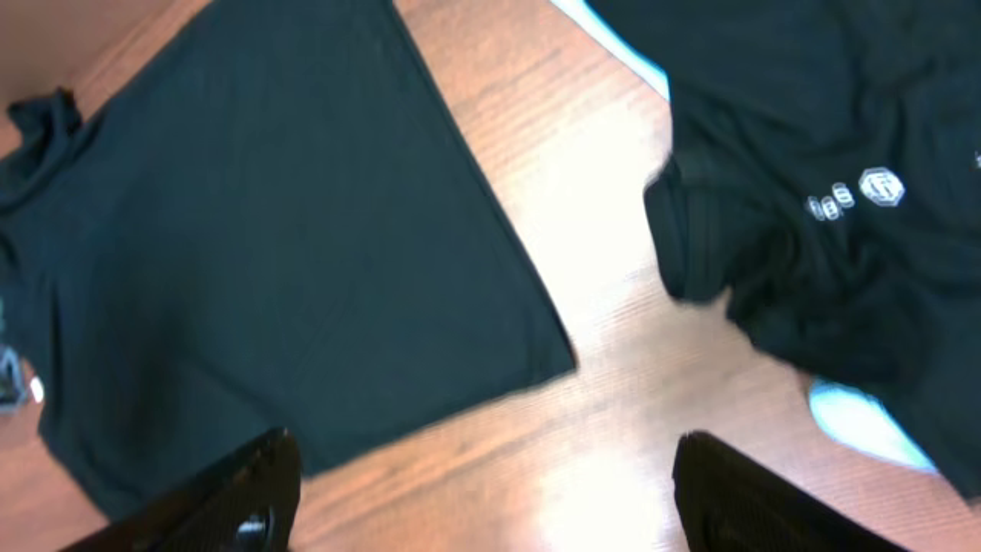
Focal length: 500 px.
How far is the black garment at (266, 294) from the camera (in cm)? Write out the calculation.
Real size ≈ 47.0 cm
Opposite edges: (166, 48), (336, 465)
Size in pixels = √((336 - 166)² + (465 - 48)²) = 450 px
Distance = focal length · real size / size in pixels = 500 · 47.0 / 450 = 52.2 cm
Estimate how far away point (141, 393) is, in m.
0.560
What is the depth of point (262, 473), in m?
0.080
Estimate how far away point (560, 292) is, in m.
0.412
